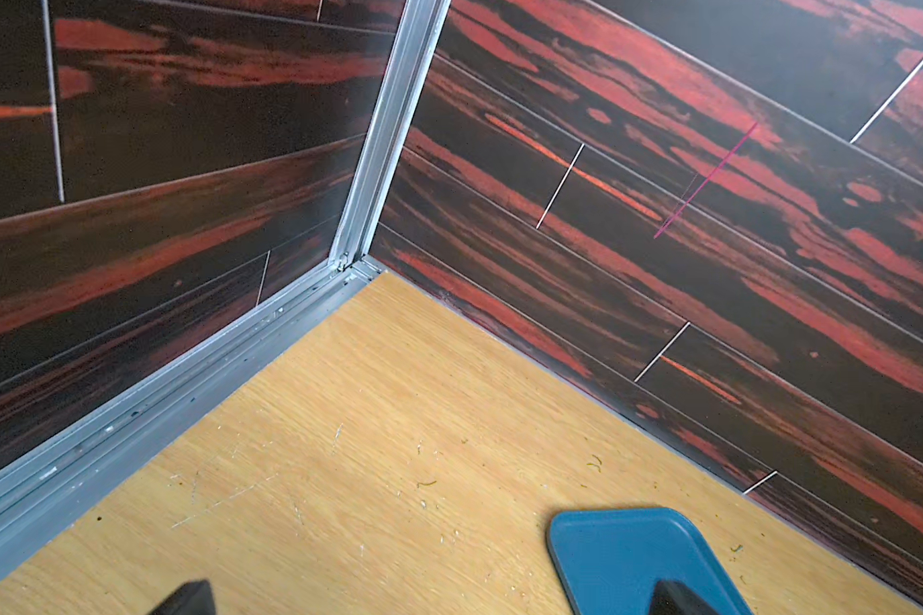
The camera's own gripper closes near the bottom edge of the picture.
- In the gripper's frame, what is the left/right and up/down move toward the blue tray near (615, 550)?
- You'd move 19.7 cm right and 29.2 cm down.
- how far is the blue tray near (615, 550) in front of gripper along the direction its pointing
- I'd say 26.4 cm.
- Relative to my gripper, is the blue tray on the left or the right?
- Pretty sure it's right.
